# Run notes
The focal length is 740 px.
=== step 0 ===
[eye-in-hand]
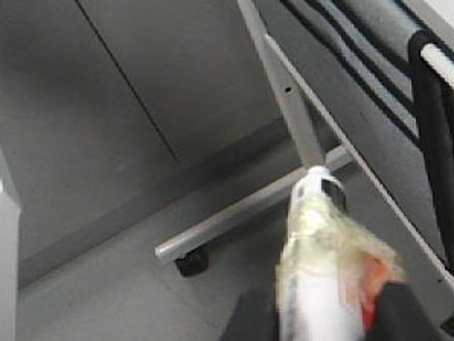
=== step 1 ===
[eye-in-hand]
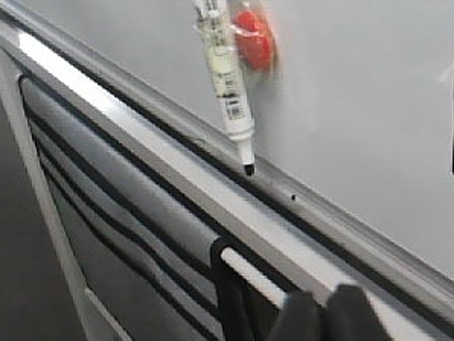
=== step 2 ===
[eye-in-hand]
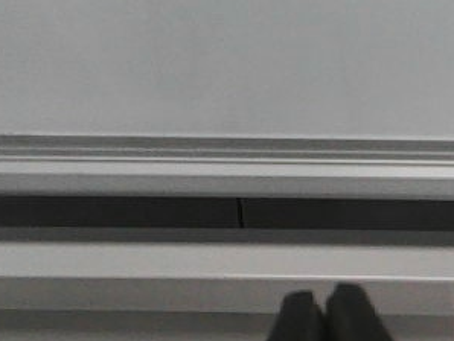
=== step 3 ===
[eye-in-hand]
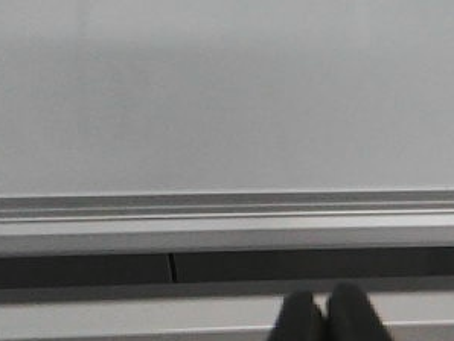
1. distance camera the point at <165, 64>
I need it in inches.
7.9in.
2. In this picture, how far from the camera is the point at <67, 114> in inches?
8.5in.
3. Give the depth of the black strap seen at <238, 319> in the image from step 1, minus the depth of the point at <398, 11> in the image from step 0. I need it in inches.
5.0in.
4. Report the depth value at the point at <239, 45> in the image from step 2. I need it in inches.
7.8in.
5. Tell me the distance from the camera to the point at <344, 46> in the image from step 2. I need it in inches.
7.6in.
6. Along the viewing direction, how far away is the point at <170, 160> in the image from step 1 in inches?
20.6in.
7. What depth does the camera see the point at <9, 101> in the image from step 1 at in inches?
34.3in.
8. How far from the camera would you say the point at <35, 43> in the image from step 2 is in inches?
8.1in.
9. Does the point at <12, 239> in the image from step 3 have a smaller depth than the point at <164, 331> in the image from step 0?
Yes.
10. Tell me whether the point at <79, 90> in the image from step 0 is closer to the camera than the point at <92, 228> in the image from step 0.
Yes.
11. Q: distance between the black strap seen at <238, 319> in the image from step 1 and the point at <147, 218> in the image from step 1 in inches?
4.7in.
